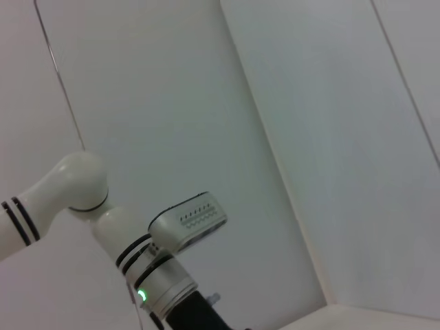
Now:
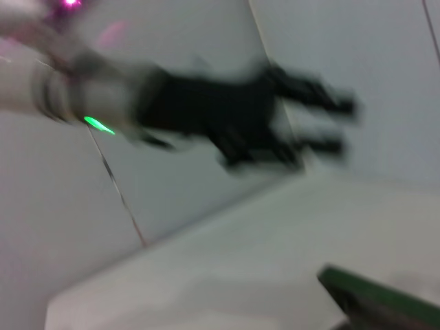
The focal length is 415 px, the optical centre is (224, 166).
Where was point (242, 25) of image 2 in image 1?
[265, 166]
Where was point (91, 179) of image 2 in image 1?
[113, 306]
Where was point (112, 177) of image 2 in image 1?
[134, 305]
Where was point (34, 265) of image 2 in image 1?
out of view
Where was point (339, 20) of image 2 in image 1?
[356, 163]
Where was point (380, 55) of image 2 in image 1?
[396, 194]
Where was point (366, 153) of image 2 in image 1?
[391, 290]
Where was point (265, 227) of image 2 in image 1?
out of view
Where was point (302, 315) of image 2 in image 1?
out of view
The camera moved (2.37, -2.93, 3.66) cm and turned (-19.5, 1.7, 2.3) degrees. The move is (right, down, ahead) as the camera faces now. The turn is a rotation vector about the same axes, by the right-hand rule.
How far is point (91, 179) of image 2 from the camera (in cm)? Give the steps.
Same point in image 1: (113, 306)
Lens distortion: small
With the camera's turn undone = (113, 306) rotated by (19.5, -1.7, -2.3) degrees = (109, 165)
Disparity in x = 109 − 91 = 18 px
Pixels from centre = 109 − 224 = -115 px
Depth = (focal length × move right − pixels from centre × move ahead) ÷ disparity = (415 × 2.37 − (-115) × 3.66) ÷ 18 = (983.55 − (-420.9)) ÷ 18 = 1404.45 ÷ 18 = 78.0 cm
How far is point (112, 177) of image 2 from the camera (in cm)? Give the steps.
Same point in image 1: (134, 305)
Lens distortion: small
With the camera's turn undone = (134, 305) rotated by (19.5, -1.7, -2.3) degrees = (129, 163)
Disparity in x = 129 − 112 = 17 px
Pixels from centre = 129 − 224 = -95 px
Depth = (focal length × move right − pixels from centre × move ahead) ÷ disparity = (415 × 2.37 − (-95) × 3.66) ÷ 17 = (983.55 − (-347.7)) ÷ 17 = 1331.25 ÷ 17 = 78.3 cm
